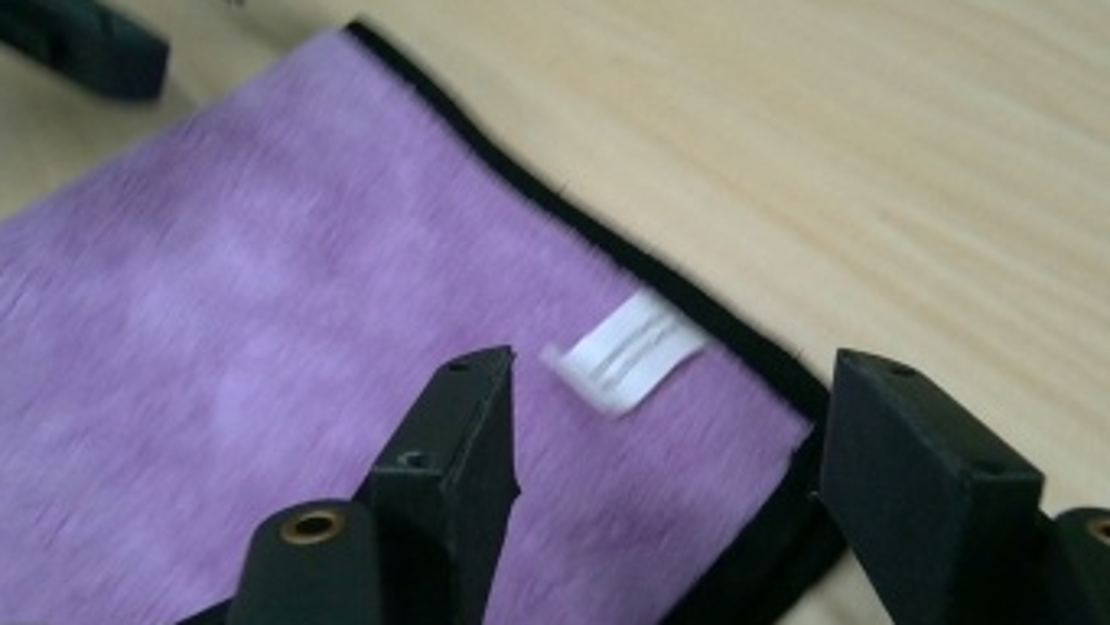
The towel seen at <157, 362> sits 16.0 cm from the camera.
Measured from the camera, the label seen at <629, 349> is 15.0 cm away.
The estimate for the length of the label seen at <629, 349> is 3.0 cm.
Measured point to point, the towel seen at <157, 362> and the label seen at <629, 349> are 10.7 cm apart.
